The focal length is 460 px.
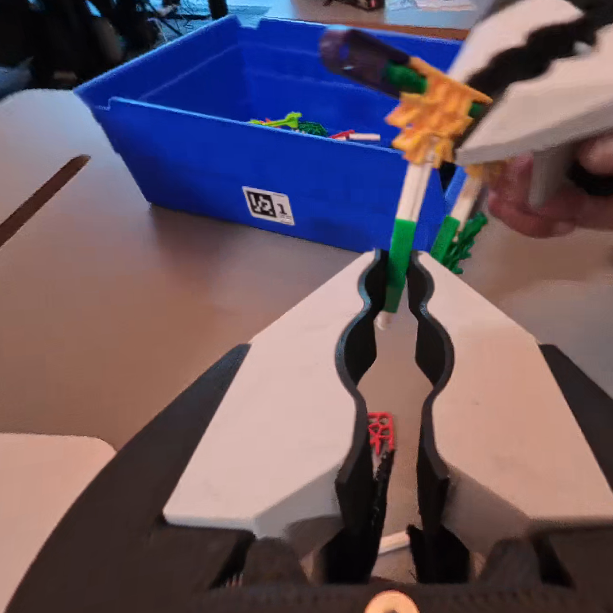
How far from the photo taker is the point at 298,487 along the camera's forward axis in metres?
0.069

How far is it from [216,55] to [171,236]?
0.204m

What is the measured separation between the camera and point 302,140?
1.010 ft

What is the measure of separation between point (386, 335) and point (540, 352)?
0.743 ft

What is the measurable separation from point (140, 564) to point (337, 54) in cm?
10.6

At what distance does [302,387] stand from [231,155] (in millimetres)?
297

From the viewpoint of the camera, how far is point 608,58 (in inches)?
5.34

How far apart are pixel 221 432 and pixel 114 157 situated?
50.4cm

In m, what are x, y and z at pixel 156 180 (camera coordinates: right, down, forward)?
(-0.118, -0.106, 0.419)

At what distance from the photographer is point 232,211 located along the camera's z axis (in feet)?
1.334

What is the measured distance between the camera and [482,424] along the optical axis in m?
0.073

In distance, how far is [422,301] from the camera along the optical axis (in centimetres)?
11.0

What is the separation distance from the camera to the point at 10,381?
33.0cm

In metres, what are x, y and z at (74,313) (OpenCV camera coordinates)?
(-0.156, 0.005, 0.365)

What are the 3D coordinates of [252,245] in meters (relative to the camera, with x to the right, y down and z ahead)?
(-0.039, -0.050, 0.397)

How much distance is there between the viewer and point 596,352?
0.273 m

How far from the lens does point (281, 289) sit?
35.5 centimetres
